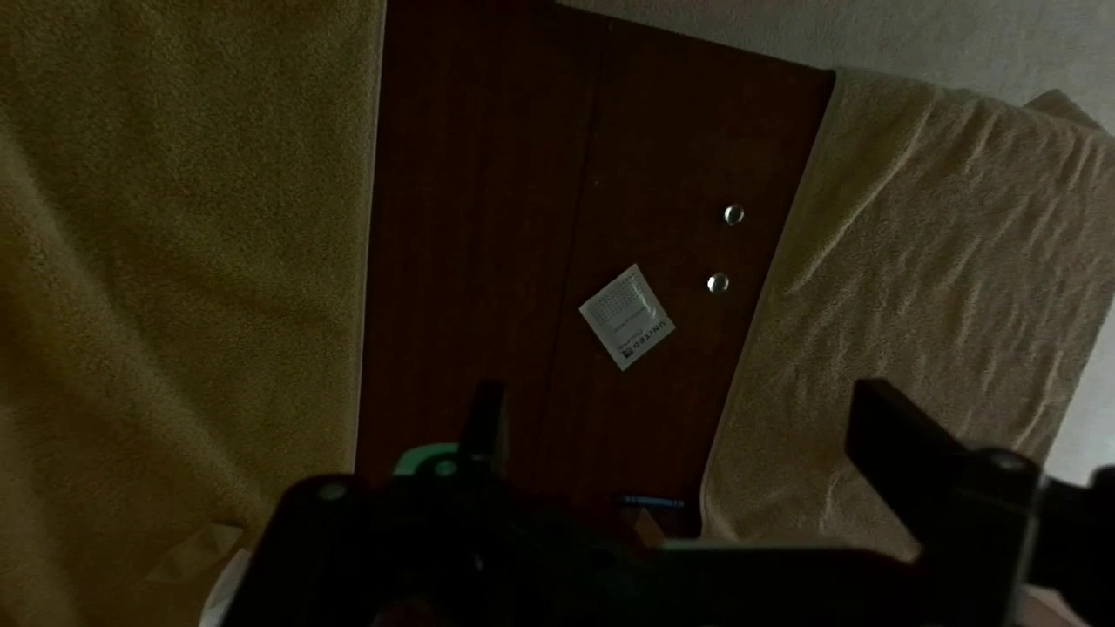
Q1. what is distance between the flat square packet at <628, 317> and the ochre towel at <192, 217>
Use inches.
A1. about 13.4 in

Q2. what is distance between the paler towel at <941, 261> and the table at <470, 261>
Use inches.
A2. about 19.8 in

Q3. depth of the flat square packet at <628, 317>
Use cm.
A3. about 56.4 cm

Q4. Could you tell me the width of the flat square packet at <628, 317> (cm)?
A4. about 6.3 cm

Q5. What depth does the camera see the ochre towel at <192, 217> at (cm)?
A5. about 41.5 cm

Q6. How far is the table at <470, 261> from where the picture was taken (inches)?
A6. about 19.7 in

